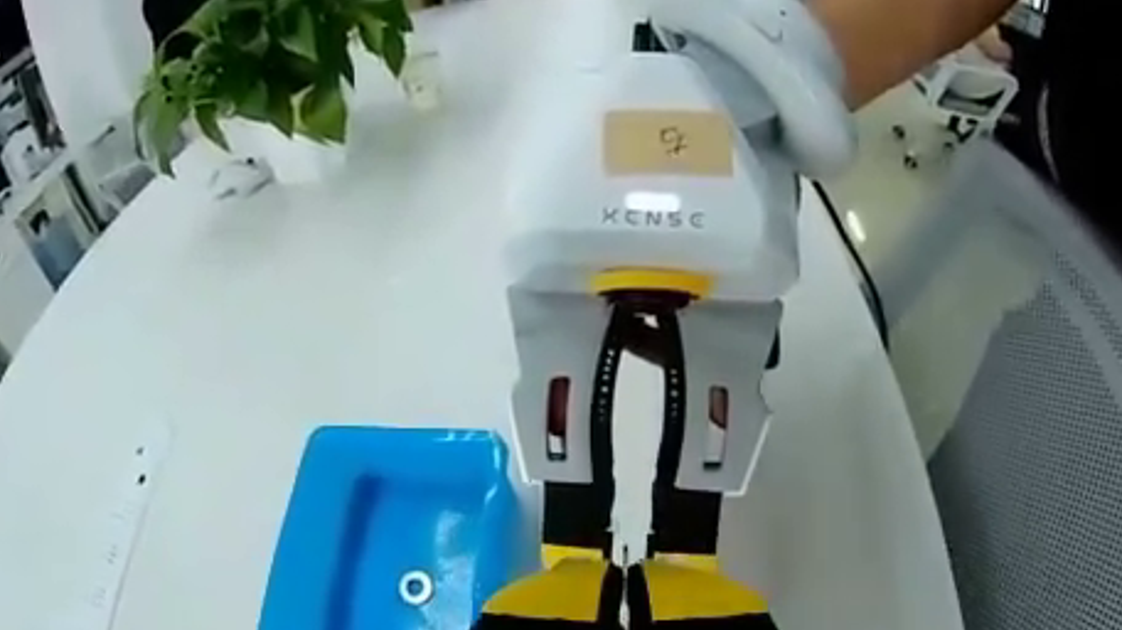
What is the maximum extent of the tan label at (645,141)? It comes to about 1.0 inches.
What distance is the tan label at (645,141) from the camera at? About 3.8 inches from the camera.
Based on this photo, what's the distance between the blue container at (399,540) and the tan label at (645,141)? They're about 10.5 inches apart.
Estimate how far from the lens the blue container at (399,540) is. About 10.4 inches from the camera.
